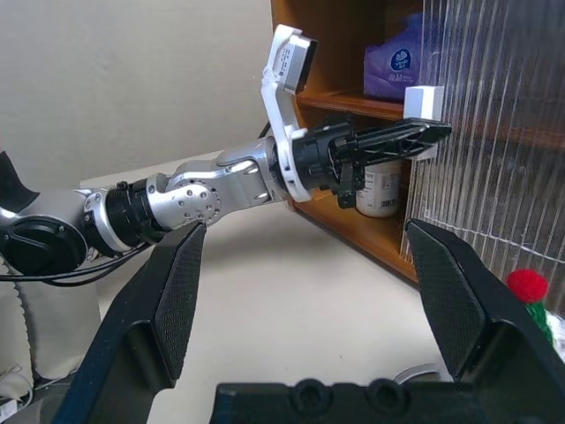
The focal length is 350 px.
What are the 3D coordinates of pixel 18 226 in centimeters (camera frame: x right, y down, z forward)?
(-20.3, 1.2, 26.7)

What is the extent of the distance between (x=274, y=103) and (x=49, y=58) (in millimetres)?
825

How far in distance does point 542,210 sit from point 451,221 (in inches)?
2.54

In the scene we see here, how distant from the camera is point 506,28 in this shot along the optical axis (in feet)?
0.66

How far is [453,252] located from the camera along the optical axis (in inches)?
3.36

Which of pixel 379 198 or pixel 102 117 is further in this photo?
pixel 102 117

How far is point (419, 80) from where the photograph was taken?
25.5 centimetres

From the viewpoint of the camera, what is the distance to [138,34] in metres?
0.87

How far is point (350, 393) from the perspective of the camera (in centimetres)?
6.3

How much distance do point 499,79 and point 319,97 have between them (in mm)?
207

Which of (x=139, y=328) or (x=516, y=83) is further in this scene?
(x=516, y=83)

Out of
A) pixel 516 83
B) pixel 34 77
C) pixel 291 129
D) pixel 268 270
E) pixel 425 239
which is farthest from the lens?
pixel 34 77

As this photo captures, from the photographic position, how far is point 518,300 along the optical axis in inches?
2.78

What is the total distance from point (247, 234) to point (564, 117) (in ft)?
1.13

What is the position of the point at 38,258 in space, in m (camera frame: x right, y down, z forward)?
(-0.193, 0.038, 0.276)

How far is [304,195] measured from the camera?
28.7cm

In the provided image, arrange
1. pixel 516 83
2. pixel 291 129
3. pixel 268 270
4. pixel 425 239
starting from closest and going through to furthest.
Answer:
pixel 425 239, pixel 516 83, pixel 291 129, pixel 268 270

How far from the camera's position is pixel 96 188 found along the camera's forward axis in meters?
0.32

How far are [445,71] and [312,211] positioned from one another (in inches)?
10.19

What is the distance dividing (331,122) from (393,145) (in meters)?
0.05

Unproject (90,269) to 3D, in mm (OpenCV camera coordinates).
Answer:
(-159, 50, 292)

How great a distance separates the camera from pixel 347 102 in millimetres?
355

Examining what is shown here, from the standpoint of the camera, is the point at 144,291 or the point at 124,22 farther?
the point at 124,22
